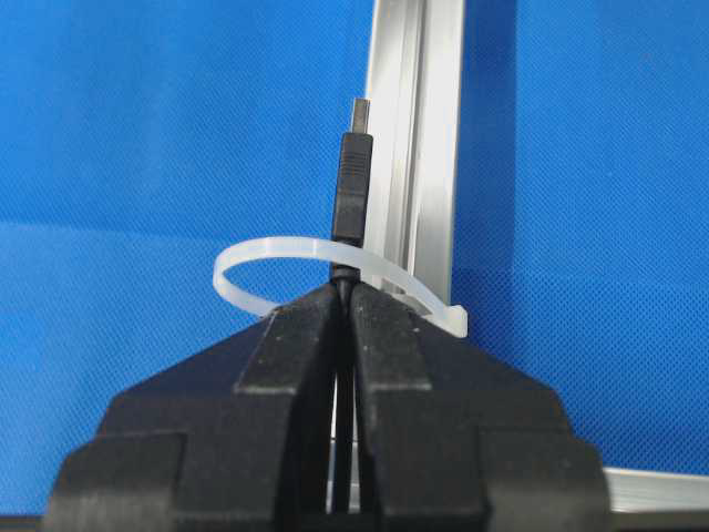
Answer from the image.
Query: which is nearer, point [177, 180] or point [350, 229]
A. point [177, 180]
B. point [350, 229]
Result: B
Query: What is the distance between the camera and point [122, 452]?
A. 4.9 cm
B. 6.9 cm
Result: B
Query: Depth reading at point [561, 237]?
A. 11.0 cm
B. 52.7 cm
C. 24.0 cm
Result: C
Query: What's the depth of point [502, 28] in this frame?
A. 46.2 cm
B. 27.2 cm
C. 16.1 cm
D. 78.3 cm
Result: B
